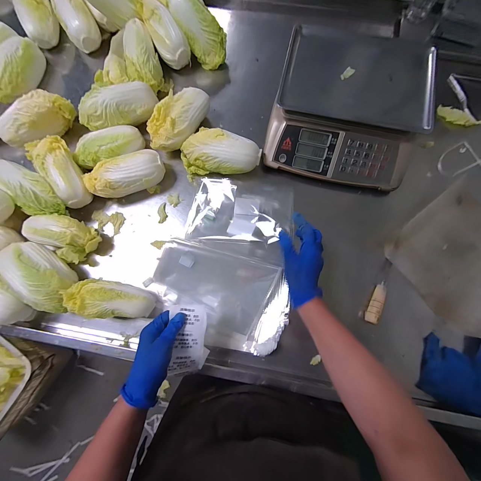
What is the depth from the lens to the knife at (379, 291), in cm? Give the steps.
Edges: (391, 263), (368, 323)
Physical size across the line of sight ≈ 14.5 cm
Size in pixels = √((391 - 368)² + (323 - 263)²) = 64 px
Focal length ≈ 220 px
Distance = focal length × physical size / size in pixels = 220 × 14.5 / 64 = 49.8 cm
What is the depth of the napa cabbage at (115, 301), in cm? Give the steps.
Edges: (62, 298), (157, 298)
Physical size across the line of sight ≈ 19.8 cm
Size in pixels = 157 - 62 = 95 px
Distance = focal length × physical size / size in pixels = 220 × 19.8 / 95 = 45.9 cm
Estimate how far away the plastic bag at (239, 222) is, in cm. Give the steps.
Edges: (193, 201), (292, 230)
Physical size across the line of sight ≈ 25.2 cm
Size in pixels = √((292 - 193)² + (230 - 201)²) = 103 px
Distance = focal length × physical size / size in pixels = 220 × 25.2 / 103 = 53.8 cm
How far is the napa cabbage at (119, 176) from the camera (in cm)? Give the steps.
Edges: (86, 187), (163, 162)
Physical size across the line of sight ≈ 19.9 cm
Size in pixels = √((163 - 86)² + (187 - 162)²) = 81 px
Distance = focal length × physical size / size in pixels = 220 × 19.9 / 81 = 54.0 cm
